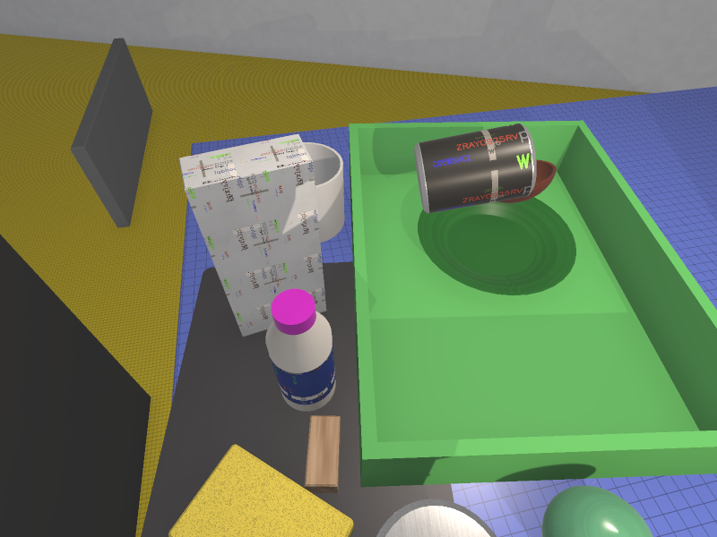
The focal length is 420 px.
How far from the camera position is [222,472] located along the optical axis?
310 mm

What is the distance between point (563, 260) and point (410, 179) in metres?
0.222

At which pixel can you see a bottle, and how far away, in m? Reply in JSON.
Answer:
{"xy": [301, 351], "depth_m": 0.296}

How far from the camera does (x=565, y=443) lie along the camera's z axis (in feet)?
0.914

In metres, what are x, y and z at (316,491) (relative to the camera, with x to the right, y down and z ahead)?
(-0.032, 0.172, 0.322)

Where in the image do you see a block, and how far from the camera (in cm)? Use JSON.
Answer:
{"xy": [323, 455], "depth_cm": 32.2}

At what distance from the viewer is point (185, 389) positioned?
0.379 meters

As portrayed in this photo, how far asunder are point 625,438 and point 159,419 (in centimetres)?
118.7

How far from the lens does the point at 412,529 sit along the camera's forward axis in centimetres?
21.6

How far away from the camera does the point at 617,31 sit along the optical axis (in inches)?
85.47

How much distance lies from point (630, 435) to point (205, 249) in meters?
0.439

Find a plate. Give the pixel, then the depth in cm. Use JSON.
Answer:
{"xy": [500, 246], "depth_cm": 48.6}

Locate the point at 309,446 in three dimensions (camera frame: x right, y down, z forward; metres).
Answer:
(-0.038, 0.139, 0.326)

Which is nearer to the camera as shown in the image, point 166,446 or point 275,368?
point 275,368

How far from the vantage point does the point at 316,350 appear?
301mm

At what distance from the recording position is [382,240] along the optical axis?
497mm

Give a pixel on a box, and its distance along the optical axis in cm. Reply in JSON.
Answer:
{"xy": [258, 224], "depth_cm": 31.6}

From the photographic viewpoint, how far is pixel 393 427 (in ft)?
1.167

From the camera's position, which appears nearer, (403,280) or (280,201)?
(280,201)

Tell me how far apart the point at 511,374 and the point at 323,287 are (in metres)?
0.194

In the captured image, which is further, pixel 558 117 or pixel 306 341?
pixel 558 117
